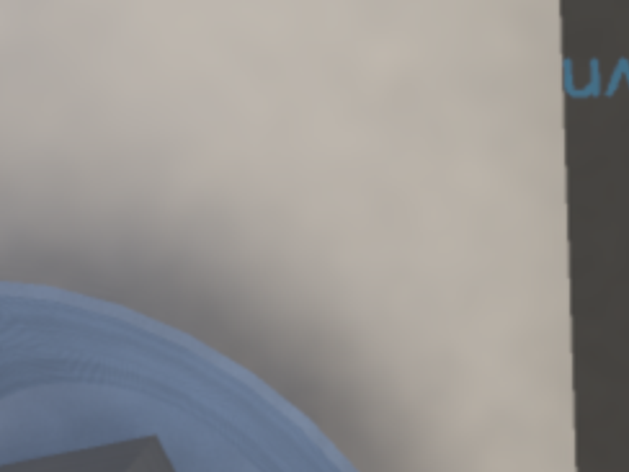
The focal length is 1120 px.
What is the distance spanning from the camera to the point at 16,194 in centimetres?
23.9

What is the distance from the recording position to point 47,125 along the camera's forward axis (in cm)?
22.9

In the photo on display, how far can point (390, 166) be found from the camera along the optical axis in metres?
0.21

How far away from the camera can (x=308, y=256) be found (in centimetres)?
22.3

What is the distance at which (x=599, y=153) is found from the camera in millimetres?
166

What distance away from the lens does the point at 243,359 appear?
238 mm

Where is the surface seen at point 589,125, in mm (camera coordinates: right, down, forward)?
(41, -17, 165)

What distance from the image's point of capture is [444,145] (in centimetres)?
20.3

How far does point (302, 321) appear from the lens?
0.23 meters

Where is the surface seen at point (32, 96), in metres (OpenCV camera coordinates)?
(-0.053, -0.027, 0.228)
